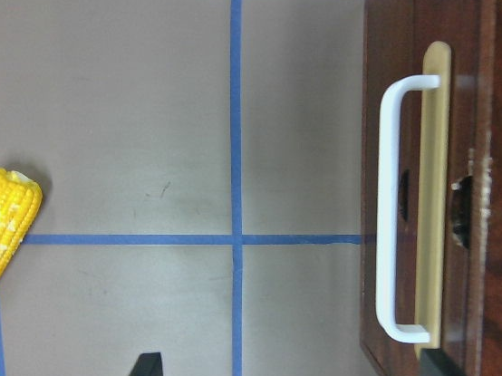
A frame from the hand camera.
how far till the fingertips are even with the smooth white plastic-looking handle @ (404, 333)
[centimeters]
Something like 10.3cm.
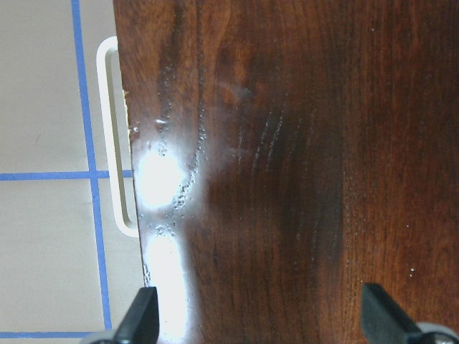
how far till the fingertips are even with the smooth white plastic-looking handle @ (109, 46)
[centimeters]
Something like 12.1cm.
